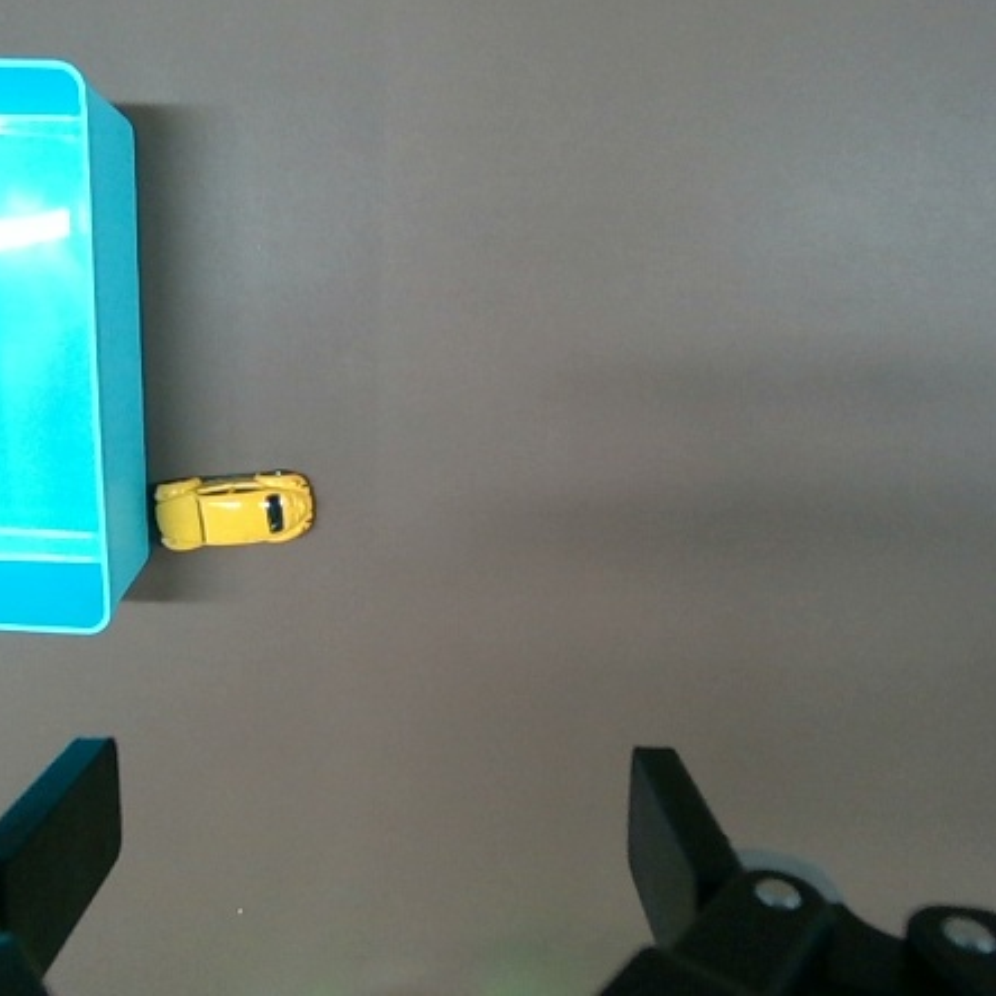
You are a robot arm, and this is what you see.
Input: If you faced the camera, which of your ears, left or right, would be nearer to the yellow beetle car?
Output: Right
Input: If the image were flipped top to bottom before planning, on which side, left or right, would the yellow beetle car appear?
Output: Left
